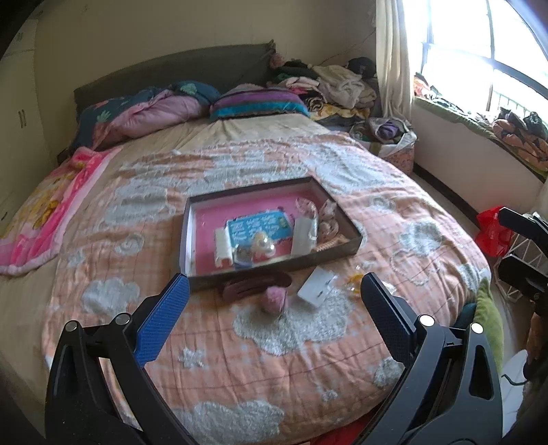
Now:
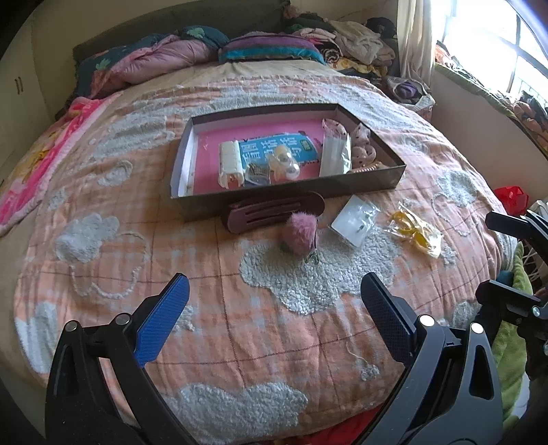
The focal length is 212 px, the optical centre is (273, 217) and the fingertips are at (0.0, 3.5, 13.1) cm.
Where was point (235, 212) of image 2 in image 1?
[228, 288]
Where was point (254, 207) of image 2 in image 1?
[241, 283]
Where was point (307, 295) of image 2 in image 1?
[280, 342]
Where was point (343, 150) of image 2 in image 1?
[310, 229]
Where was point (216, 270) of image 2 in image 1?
[216, 326]
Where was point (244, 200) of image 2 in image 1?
[234, 278]
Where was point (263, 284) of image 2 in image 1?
[249, 335]
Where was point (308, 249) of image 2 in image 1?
[279, 312]
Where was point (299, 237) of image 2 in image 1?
[272, 304]
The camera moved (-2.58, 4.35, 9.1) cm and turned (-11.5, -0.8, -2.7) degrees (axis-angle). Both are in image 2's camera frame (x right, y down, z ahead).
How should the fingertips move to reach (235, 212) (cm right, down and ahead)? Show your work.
In image 1: (228, 288)
Lens distortion: too large to triangulate
Depth by eye ≈ 20.1 cm
Right of the camera = (x − centre x) × depth / focal length = (235 − 273) × 20.1 / 212 = -3.6 cm
Down from the camera = (y − centre y) × depth / focal length = (212 − 217) × 20.1 / 212 = -0.5 cm
From the fingertips = (right, down, depth) − fingertips = (-3.6, -0.5, 20.1) − (0.0, 3.5, 13.1) = (-3.6, -4.0, 7.0) cm
Between the fingers? no
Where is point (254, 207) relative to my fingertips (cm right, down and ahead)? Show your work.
In image 1: (241, 283)
Lens distortion: too large to triangulate
Depth by eye ≈ 21.3 cm
Right of the camera = (x − centre x) × depth / focal length = (254 − 273) × 21.3 / 212 = -1.9 cm
Down from the camera = (y − centre y) × depth / focal length = (207 − 217) × 21.3 / 212 = -1.0 cm
From the fingertips = (right, down, depth) − fingertips = (-1.9, -1.0, 21.3) − (0.0, 3.5, 13.1) = (-1.9, -4.5, 8.2) cm
Between the fingers? no
